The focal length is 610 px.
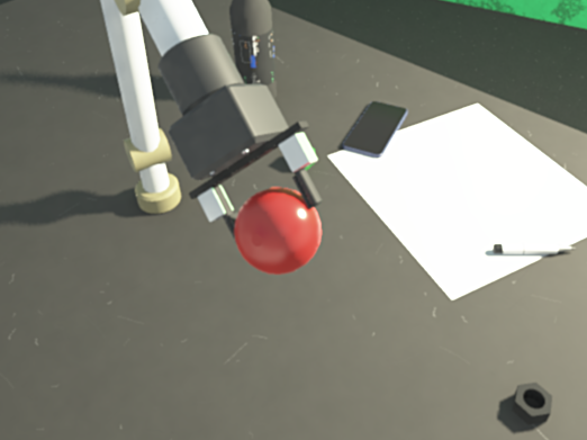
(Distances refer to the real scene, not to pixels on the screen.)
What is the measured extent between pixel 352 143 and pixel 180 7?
0.65 meters

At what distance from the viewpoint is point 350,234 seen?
0.93m

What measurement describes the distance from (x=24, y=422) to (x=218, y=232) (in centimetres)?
36.0

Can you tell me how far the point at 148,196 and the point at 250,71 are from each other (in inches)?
13.02

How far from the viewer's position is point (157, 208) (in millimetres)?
962

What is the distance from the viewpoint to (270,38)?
1099 mm

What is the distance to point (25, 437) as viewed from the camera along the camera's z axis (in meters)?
0.72

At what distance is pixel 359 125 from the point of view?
1107 mm

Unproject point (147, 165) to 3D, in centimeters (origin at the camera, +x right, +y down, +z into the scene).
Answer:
(-21.9, -8.2, 91.0)

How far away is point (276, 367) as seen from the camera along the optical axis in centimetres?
77.3

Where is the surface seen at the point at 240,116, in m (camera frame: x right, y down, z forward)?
(-0.038, -0.074, 0.426)

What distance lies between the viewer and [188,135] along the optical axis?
45.0 centimetres

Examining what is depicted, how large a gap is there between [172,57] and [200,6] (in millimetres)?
1144

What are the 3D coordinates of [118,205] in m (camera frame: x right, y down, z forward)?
(-0.284, -0.025, 0.992)

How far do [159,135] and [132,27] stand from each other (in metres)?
0.21

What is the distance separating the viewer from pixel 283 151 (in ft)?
1.44

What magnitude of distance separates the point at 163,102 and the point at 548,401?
85.9 cm

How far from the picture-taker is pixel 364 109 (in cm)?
115.7
